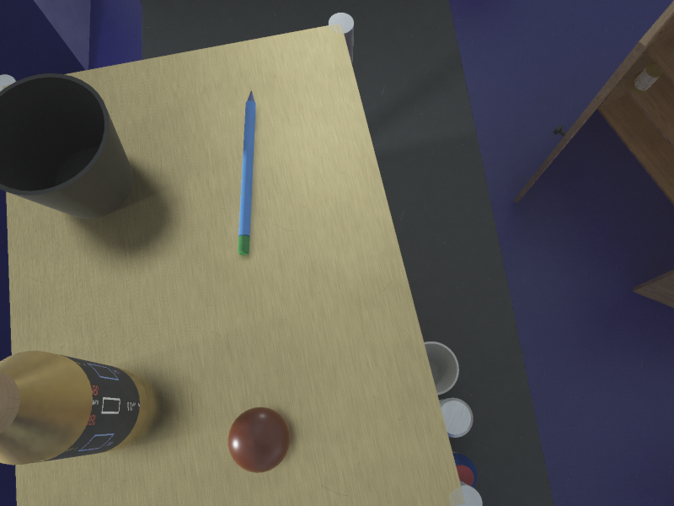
- Camera distance of the pen at (247, 176)? (Unit: mm) A rough figure will do. Number only.
= 410
- Distance of the cup at (61, 146) from the lens? (Unit: mm) A rough figure will do. Number only.
= 410
- Along the viewing direction, how far away is the spot at (382, 134)? (Unit: mm) A rough figure will do. Number only.
= 1023
